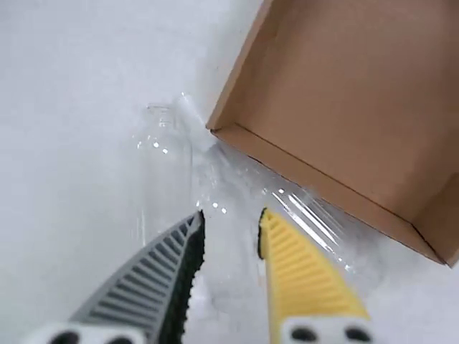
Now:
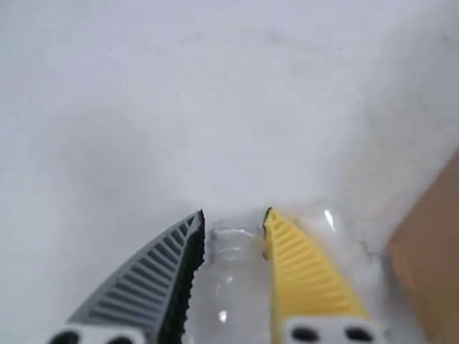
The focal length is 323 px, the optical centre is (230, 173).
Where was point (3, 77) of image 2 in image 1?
[16, 72]
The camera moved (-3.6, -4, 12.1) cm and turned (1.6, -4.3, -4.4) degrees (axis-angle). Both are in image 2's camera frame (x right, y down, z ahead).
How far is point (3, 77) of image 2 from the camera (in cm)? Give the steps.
In image 1: (16, 72)
Lens distortion: small
Without the rotation = (16, 72) rotated by (-1.6, 4.3, 4.4) degrees = (58, 72)
Shift in x = 58 - 3 = 55 px
Pixels from centre = 58 - 230 = -172 px
Depth = (focal length * move right - pixels from centre * move ahead) / shift = (323 * (-3.6) - (-172) * 12.1) / 55 = (-1162.8 - (-2081.2)) / 55 = 918.4 / 55 = 16.7 cm
